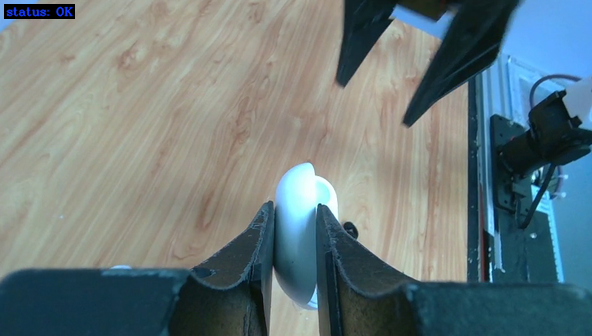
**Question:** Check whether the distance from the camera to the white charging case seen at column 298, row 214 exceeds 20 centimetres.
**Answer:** no

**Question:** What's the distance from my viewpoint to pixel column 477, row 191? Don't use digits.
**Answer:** fifty-two centimetres

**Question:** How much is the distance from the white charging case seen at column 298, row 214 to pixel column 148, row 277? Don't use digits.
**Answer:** eleven centimetres

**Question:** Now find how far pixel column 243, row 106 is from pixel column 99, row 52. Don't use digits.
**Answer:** twenty-one centimetres

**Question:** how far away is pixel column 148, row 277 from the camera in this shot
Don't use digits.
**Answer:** three centimetres

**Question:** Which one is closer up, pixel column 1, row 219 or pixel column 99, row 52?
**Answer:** pixel column 1, row 219

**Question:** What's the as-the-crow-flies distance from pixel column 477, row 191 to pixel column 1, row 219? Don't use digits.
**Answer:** sixty-three centimetres

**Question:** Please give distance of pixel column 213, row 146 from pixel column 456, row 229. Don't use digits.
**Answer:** thirty-seven centimetres

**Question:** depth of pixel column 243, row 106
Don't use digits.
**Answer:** forty-seven centimetres

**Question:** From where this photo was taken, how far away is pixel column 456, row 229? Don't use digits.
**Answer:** forty-seven centimetres

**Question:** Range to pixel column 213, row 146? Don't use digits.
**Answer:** forty-three centimetres

